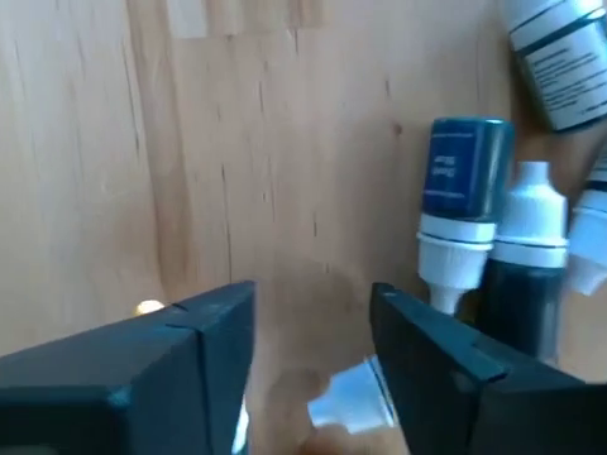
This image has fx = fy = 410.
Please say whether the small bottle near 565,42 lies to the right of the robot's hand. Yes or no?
yes
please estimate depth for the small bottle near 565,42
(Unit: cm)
9.1 centimeters
